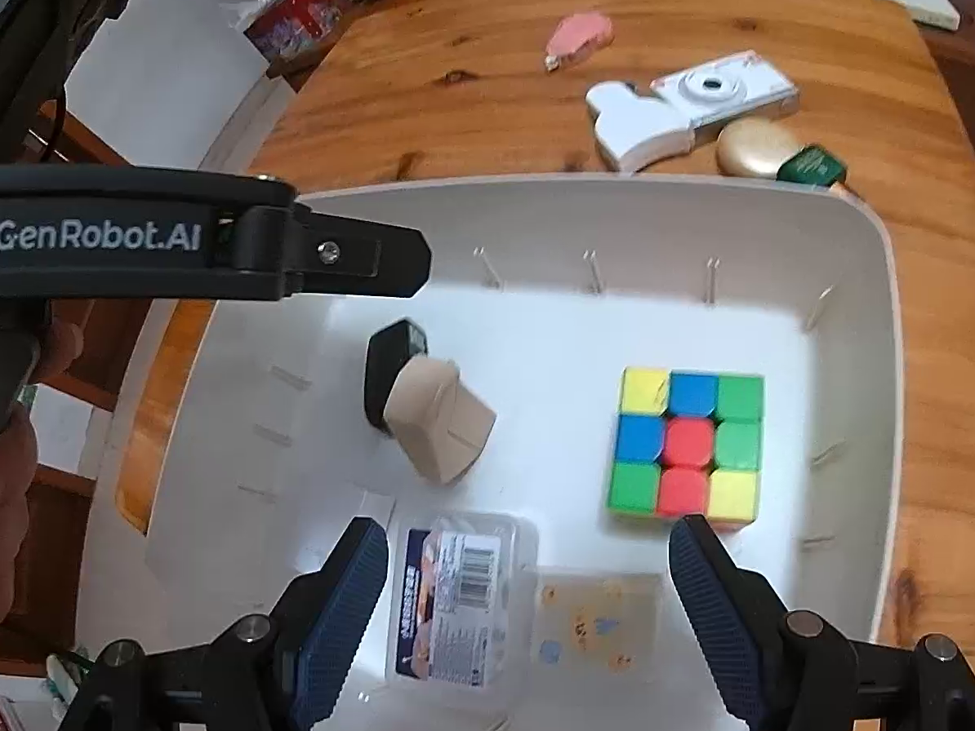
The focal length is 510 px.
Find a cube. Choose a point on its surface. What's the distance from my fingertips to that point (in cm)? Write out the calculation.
Where the fingertips would meet: pixel (534, 531), depth ~ 12.9 cm
Cube: pixel (634, 485), depth ~ 16.9 cm
Ahead = object depth - fingertip depth = 16.9 - 12.9 = 4.0 cm
Right of the fingertips ~ 3.5 cm
Down from the fingertips ~ -0.5 cm
Distance = sqrt(ahead**2 + right**2 + down**2) = sqrt(4.0**2 + 3.5**2 + (-0.5)**2) = 5.3 cm
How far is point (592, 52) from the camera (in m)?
0.329
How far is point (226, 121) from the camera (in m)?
1.715
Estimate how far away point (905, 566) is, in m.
0.170
